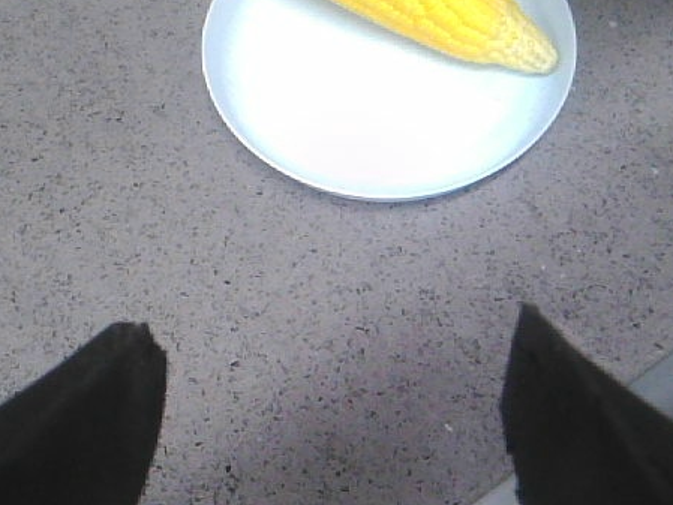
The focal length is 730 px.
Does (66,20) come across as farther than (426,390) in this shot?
Yes

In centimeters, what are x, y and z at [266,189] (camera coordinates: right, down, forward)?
(-3.3, -3.0, 34.7)

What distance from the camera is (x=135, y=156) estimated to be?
0.358m

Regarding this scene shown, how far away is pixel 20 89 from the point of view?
14.84 inches

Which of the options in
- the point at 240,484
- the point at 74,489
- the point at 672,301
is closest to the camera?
the point at 74,489

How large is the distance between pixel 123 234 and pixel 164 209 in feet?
0.071

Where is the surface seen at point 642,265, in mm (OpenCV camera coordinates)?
(134, 6, 325)

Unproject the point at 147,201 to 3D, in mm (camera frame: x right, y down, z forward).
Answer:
(-89, -24, 347)

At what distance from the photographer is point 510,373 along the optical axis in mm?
118

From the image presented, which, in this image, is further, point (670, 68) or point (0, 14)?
point (0, 14)

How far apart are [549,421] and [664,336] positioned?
0.236 metres

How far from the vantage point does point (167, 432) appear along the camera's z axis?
303mm

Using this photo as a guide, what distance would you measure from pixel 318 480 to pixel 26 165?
0.673 feet

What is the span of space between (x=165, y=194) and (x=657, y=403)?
232 millimetres

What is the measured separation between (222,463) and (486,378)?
0.367 feet

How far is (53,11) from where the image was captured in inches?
15.66

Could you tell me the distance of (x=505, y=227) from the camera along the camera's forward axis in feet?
1.097

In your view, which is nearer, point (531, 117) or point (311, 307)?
point (311, 307)

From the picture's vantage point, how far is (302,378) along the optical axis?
310 mm

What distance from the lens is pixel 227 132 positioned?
361mm

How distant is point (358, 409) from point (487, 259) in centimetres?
8.8

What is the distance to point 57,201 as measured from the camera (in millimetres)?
349

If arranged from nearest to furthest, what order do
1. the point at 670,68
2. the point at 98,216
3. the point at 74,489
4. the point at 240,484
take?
the point at 74,489 < the point at 240,484 < the point at 98,216 < the point at 670,68
